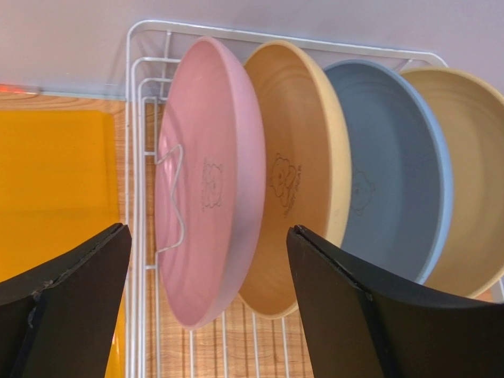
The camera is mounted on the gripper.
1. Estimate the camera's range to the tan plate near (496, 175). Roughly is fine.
228 mm
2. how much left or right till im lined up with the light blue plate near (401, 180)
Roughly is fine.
126 mm right
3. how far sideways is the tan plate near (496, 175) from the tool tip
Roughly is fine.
195 mm right
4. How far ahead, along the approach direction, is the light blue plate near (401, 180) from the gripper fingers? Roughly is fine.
64 mm
